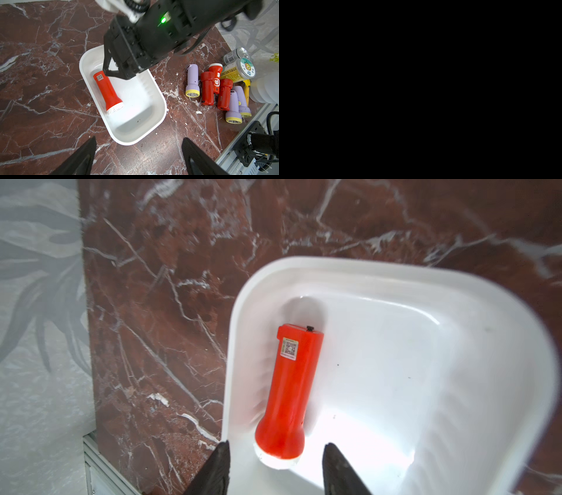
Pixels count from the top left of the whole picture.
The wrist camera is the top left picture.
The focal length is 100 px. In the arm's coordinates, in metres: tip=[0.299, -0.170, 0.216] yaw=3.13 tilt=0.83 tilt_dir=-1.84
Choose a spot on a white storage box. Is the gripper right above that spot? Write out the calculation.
White storage box: at (135, 121)
Going straight down, the gripper lands at: (119, 129)
Error right in the image ≈ 0.048 m
Error up in the image ≈ 0.021 m
Image right, in the arm's axes = (cos(yaw), sin(yaw)) = (cos(3.13), sin(3.13)) = (-1.000, 0.012)
Image up, in the arm's axes = (-sin(yaw), cos(yaw)) = (-0.012, -1.000)
Move = error right * image right + error up * image up = 0.048 * (-1.000, 0.012) + 0.021 * (-0.012, -1.000) = (-0.048, -0.020) m
New position = tip + move = (0.299, -0.170) + (-0.048, -0.020) = (0.251, -0.190) m
Distance to move = sqrt((-0.048)^2 + (-0.020)^2) = 0.052 m
Lined up (within 0.02 m)? 0.052 >= 0.02, so no
